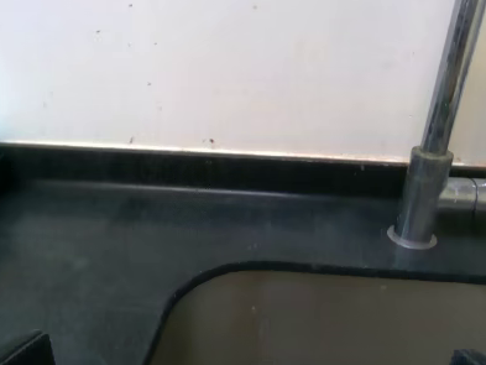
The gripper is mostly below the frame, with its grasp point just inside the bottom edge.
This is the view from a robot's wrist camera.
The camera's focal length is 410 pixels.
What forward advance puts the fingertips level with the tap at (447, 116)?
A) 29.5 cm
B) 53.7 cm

A

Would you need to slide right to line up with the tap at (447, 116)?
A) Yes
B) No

A

